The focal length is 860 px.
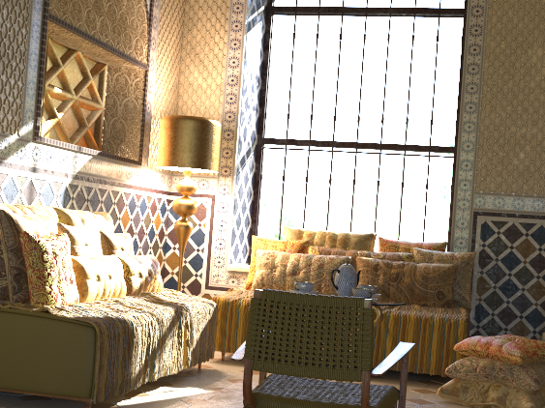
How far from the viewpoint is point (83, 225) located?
27.6 ft

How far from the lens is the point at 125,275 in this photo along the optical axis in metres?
8.32

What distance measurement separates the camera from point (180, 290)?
10.4 meters

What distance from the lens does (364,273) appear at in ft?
32.5

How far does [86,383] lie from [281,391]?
2414 millimetres

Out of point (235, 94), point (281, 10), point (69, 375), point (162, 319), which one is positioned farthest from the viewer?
point (281, 10)

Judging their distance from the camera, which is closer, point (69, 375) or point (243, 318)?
point (69, 375)

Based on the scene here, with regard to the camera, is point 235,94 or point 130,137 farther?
point 235,94

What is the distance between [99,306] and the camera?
728 cm

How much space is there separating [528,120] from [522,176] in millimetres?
680

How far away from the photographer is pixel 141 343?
721 cm

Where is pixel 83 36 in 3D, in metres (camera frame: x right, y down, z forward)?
(-1.89, -1.68, 8.71)

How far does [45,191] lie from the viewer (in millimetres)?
8207

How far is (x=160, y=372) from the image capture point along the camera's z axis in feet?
25.1

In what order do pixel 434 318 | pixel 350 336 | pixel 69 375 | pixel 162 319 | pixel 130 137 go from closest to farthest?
pixel 350 336
pixel 69 375
pixel 162 319
pixel 434 318
pixel 130 137

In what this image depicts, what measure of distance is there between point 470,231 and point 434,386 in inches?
86.5

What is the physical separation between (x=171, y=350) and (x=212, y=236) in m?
3.40

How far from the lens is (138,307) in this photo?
24.9 feet

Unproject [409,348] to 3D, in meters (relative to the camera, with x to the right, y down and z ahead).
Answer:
(0.78, 0.82, 4.80)

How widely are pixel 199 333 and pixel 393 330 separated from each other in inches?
83.0

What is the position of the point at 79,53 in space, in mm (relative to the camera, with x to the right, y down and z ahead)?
(-2050, -1601, 9243)

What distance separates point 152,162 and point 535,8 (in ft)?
16.5

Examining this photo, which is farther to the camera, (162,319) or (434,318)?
(434,318)
